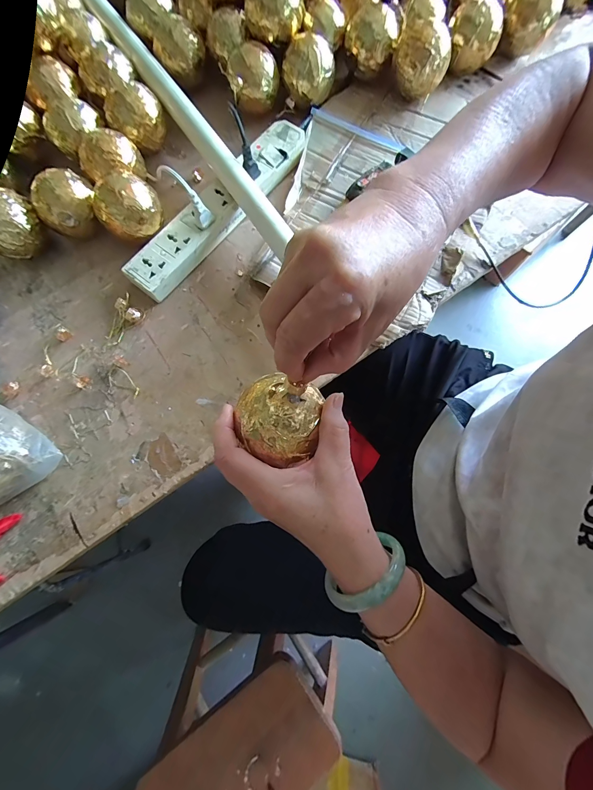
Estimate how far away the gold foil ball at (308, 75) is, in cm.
45.3
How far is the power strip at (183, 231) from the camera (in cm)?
43.1
